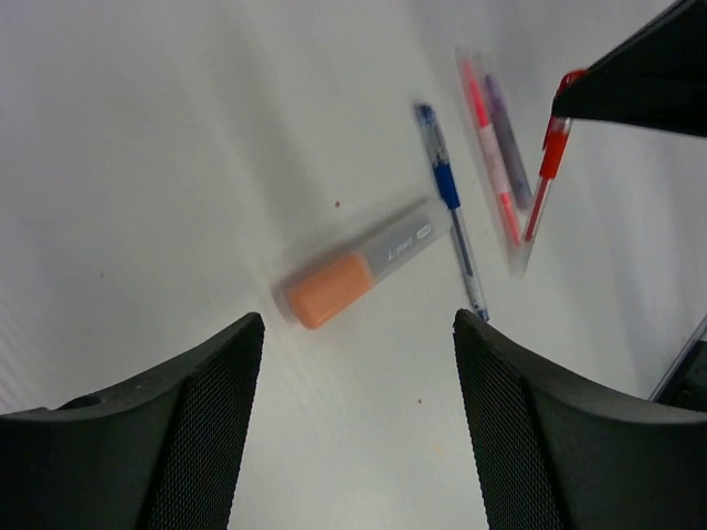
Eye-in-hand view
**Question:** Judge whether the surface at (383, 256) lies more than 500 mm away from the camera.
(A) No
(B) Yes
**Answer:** A

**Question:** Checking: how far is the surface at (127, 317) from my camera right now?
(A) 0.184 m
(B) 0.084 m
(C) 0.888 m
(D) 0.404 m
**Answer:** A

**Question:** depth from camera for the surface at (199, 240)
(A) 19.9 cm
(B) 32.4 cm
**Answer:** A

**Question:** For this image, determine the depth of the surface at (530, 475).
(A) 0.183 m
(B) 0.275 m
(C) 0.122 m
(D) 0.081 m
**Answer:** D

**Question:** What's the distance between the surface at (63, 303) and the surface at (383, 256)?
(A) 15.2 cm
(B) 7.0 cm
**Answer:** A

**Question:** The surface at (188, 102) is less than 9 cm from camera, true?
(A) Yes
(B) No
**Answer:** B

